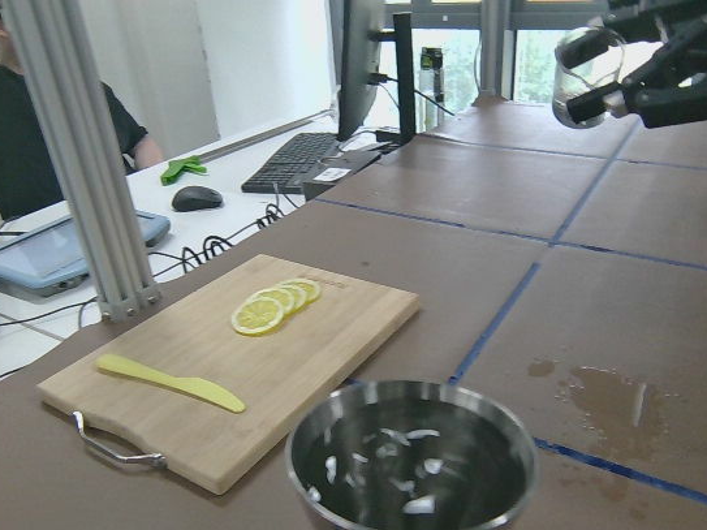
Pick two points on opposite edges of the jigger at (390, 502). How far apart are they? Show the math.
Real size: about 5.3 cm
Edge pixels: (305, 502), (525, 502)
Size in pixels = 525 - 305 = 220 px
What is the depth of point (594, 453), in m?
0.488
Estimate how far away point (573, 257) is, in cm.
78.9
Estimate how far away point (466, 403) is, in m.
0.179
